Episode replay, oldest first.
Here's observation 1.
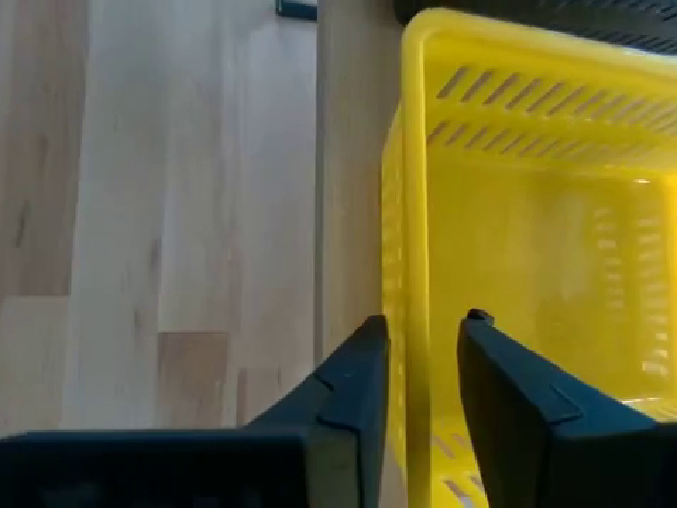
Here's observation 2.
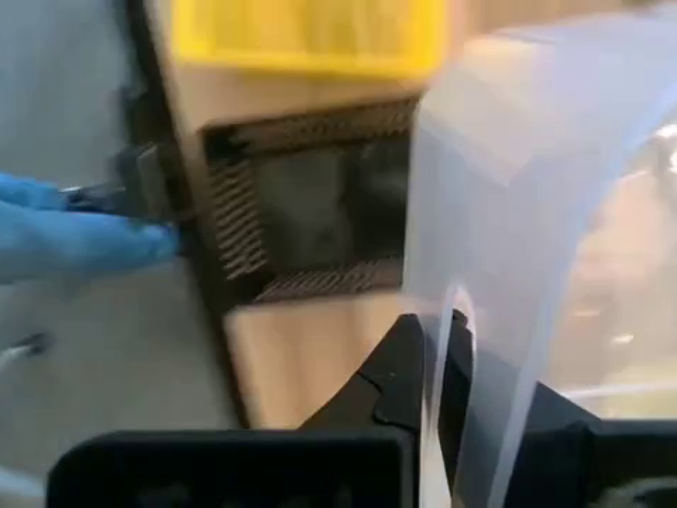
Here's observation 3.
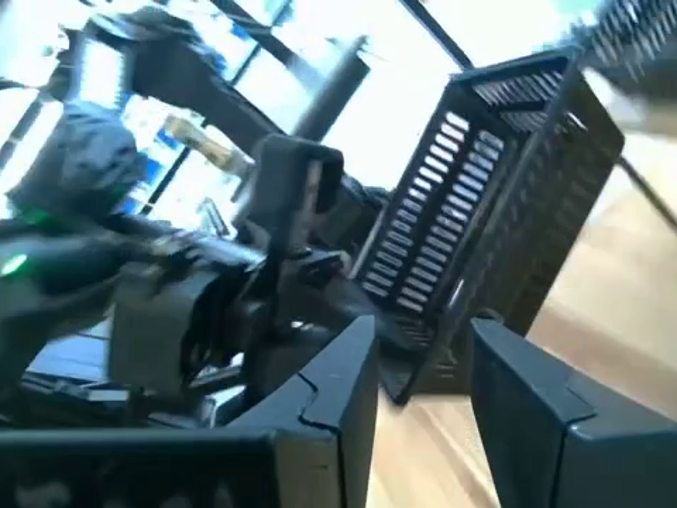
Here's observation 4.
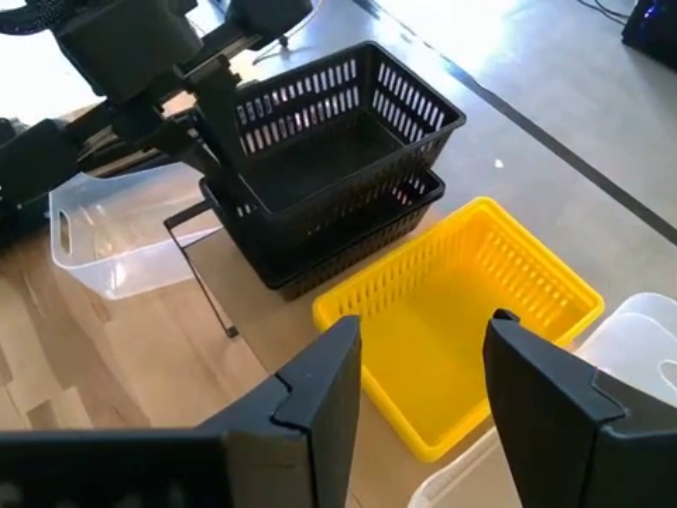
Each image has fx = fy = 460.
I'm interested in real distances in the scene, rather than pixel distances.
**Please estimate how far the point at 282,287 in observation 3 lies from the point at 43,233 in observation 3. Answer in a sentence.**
I'd say 0.106 metres.

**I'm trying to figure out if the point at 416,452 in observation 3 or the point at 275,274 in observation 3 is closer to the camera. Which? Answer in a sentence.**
The point at 275,274 in observation 3 is closer.

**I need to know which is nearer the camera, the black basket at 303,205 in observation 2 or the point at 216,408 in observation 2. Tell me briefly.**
Looks like the black basket at 303,205 in observation 2.

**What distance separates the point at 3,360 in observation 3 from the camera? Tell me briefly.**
0.198 metres from the camera.

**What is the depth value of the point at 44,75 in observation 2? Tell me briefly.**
Somewhere near 1.240 metres.

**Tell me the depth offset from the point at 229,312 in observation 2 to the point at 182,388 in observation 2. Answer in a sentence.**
Depth difference is 0.920 metres.

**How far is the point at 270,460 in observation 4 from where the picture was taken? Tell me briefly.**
0.043 metres.

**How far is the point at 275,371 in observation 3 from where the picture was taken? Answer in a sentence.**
It's 0.233 metres away.

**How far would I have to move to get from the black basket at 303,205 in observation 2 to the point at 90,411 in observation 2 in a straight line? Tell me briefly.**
Close to 1.254 metres.

